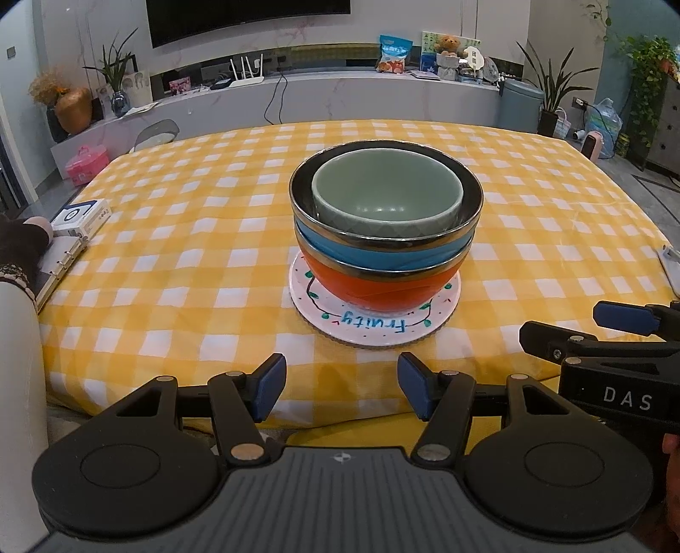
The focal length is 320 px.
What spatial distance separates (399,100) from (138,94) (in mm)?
1721

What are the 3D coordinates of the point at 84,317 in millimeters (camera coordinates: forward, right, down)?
(278, -298, 39)

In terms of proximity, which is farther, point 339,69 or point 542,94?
point 339,69

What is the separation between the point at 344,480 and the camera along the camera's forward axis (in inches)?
2.11

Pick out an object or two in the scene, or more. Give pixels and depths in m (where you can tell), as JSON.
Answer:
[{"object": "bench", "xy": [170, 255], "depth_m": 0.344}, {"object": "plate", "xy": [374, 317]}]

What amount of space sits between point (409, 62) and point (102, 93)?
7.107 ft

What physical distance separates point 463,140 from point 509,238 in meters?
0.326

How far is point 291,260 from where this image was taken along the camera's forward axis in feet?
1.075

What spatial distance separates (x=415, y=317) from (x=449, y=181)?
0.328 ft

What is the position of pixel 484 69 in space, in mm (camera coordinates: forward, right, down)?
(1536, 910, -1364)

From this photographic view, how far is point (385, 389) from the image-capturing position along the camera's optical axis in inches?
8.10

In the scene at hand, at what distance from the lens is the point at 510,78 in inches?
60.69

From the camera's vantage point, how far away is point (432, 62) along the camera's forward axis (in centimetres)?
156.9

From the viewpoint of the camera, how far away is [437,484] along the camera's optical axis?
0.166 feet

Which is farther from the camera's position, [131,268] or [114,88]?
[114,88]

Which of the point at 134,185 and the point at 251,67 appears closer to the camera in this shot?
the point at 134,185

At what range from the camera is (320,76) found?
1.516m

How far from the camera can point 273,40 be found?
148.8 cm
